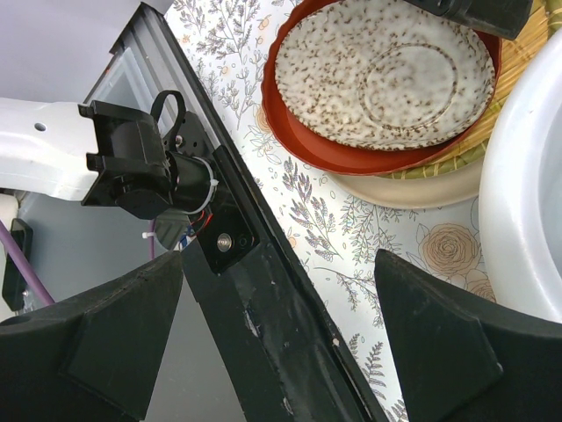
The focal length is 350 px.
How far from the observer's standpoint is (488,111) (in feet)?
0.732

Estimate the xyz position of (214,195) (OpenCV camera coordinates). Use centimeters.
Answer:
(-7.4, -2.1, 38.3)

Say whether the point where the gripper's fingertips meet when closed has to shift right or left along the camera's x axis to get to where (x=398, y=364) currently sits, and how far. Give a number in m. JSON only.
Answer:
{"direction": "right", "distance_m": 0.042}

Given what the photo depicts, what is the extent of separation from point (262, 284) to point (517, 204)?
0.267 m

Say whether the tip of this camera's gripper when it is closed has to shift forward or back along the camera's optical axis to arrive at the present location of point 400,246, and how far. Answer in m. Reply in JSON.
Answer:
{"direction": "forward", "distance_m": 0.127}

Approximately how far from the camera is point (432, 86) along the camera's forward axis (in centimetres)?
24.1

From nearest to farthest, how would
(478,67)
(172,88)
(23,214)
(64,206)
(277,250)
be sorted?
(478,67), (277,250), (172,88), (64,206), (23,214)

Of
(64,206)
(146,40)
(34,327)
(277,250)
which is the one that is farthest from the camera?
(64,206)

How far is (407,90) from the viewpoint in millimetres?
249

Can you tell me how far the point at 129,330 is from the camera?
0.322 ft

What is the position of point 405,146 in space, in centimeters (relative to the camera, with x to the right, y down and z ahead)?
(8.4, -4.6, 23.3)

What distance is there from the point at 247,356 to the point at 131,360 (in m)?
0.270

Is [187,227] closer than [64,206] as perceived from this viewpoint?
Yes

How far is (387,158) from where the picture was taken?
245 millimetres

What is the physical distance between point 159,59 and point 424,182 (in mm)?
408

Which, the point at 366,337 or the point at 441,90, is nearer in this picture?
the point at 441,90

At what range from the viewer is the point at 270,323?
13.37 inches

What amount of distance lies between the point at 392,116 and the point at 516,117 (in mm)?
141

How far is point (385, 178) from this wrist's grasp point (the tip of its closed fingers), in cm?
14.2

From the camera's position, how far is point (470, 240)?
0.819 ft

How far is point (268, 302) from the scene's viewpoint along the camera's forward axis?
344 millimetres

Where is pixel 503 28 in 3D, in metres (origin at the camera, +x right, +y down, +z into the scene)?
(0.118, -0.099, 0.182)

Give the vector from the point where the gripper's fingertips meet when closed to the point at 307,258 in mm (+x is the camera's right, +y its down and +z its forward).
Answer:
(26, 22, 172)

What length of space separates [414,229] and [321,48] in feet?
0.543

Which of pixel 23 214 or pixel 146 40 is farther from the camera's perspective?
pixel 23 214

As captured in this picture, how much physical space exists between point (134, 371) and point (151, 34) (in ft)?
1.722

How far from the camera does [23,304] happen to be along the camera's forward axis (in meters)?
0.635
